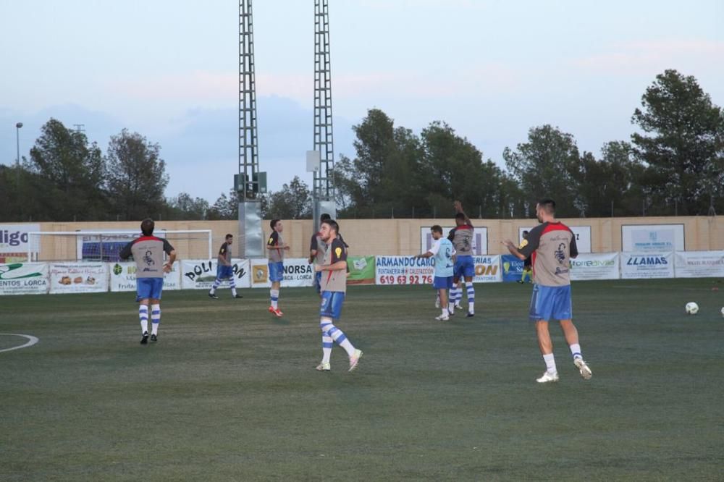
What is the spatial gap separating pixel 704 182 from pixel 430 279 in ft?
131

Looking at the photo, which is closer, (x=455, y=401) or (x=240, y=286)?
(x=455, y=401)

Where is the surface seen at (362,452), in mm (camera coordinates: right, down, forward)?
(3, 1672, 7273)

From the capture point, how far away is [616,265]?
4425 centimetres

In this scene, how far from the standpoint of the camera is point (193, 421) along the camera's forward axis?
8.73 m

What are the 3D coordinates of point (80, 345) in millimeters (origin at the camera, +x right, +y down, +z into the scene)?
(-4965, 1842, 16219)

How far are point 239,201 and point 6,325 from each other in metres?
32.8

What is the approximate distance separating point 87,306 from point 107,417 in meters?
20.1

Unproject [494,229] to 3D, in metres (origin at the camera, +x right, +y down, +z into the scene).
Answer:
(8.52, -0.77, 59.09)

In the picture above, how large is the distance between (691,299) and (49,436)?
2285cm

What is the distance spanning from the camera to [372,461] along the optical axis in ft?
22.8

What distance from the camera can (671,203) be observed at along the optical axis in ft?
244

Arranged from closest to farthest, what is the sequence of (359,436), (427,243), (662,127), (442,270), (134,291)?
(359,436)
(442,270)
(134,291)
(427,243)
(662,127)

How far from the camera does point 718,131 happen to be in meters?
73.9

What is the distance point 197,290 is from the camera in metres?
38.3

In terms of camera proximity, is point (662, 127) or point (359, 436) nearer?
point (359, 436)

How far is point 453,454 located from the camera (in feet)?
23.6

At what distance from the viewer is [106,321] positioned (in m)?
21.8

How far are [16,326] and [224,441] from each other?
14.6 metres

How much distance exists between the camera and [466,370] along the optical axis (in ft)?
39.9

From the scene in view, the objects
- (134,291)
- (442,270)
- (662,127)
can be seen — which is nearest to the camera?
(442,270)

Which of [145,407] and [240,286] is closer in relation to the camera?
[145,407]

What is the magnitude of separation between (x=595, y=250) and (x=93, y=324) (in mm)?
44054
